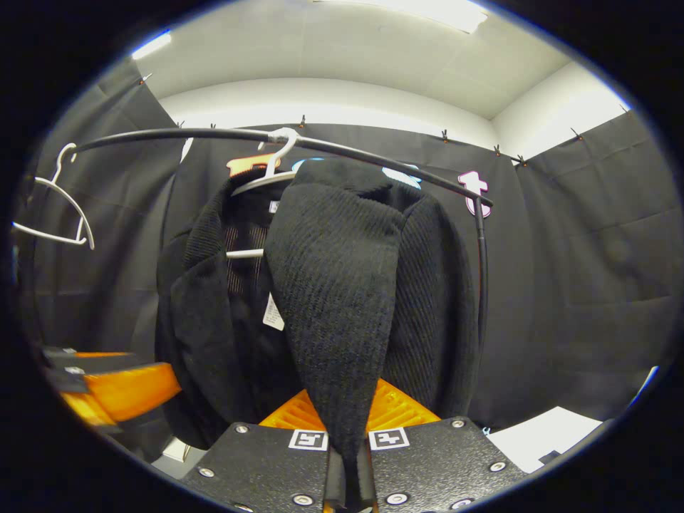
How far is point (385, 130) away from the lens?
39.89 inches

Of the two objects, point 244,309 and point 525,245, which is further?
point 525,245

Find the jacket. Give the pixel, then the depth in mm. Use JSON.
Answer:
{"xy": [341, 285], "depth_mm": 110}

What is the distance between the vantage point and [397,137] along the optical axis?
1.001 m

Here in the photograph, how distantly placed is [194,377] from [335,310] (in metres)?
0.189

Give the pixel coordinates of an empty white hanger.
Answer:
[56, 206]

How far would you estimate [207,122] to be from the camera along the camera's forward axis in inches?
38.42

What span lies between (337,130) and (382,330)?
1183mm

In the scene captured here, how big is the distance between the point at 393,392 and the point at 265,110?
5.963 ft

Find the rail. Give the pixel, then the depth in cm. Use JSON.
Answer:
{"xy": [380, 159], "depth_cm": 31.6}

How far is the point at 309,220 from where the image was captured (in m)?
0.132

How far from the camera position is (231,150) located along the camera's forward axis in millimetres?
984

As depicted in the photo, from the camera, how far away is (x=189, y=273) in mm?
197

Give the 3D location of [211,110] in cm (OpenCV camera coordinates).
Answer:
(-90.1, -115.7, 107.7)

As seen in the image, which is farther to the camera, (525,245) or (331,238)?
(525,245)

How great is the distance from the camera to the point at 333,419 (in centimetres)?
7.3

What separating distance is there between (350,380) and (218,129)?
13.45 inches

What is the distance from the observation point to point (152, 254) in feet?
2.638

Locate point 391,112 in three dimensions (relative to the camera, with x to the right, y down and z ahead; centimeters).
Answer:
(40.3, -134.7, 149.5)

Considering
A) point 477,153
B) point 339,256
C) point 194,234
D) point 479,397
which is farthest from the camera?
point 477,153
